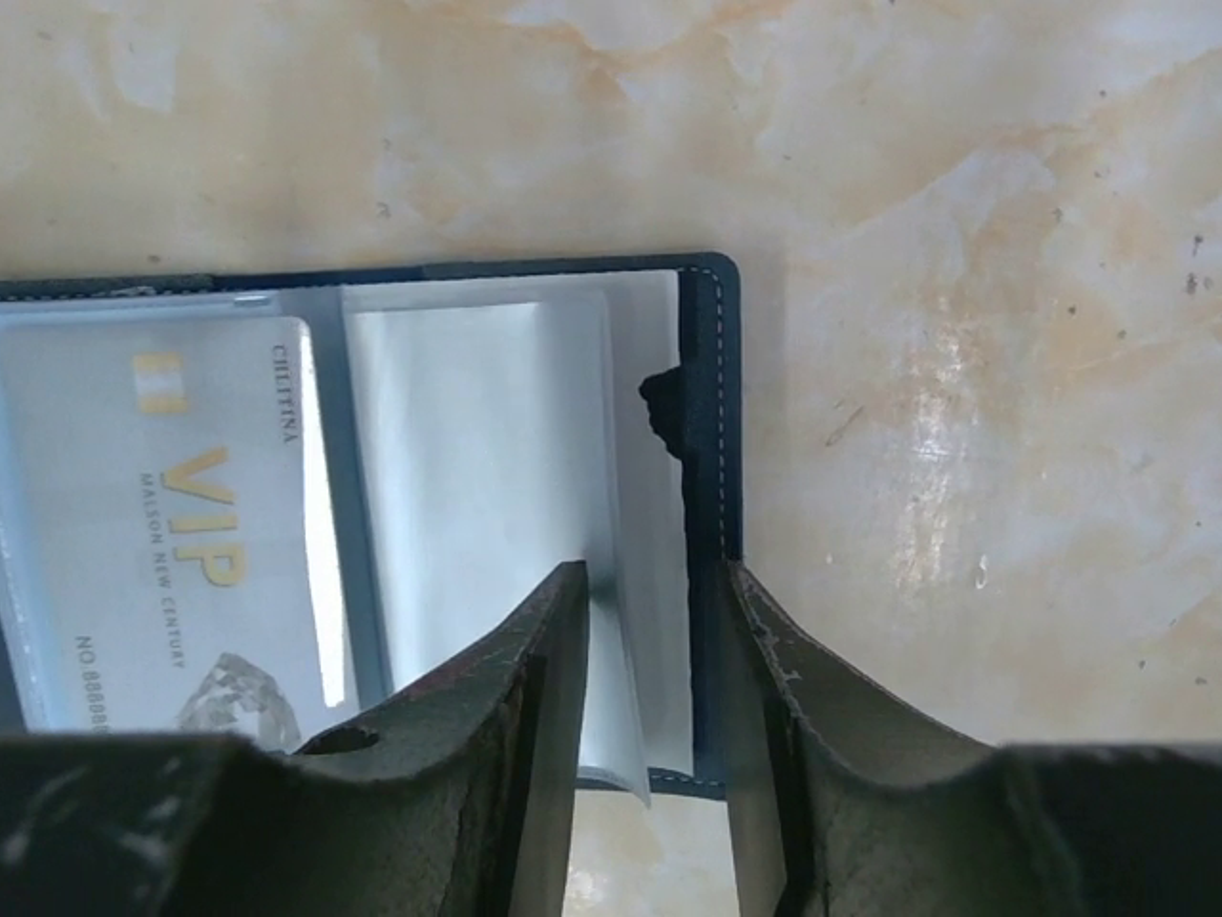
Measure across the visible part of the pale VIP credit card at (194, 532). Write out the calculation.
Actual span ≈ 5.8 cm
Edge pixels: (25, 549), (327, 520)
Span in the image = √((327 - 25)² + (549 - 520)²) = 303 px
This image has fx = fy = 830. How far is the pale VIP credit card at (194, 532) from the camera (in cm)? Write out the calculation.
Depth = focal length · actual span / span in the image = 830 · 5.8 / 303 = 15.9 cm
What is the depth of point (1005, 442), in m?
0.161
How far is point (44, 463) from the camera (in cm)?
15.4
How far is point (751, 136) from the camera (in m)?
0.152
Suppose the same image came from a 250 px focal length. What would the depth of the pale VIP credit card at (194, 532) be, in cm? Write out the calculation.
Depth = focal length · actual span / span in the image = 250 · 5.8 / 303 = 4.8 cm
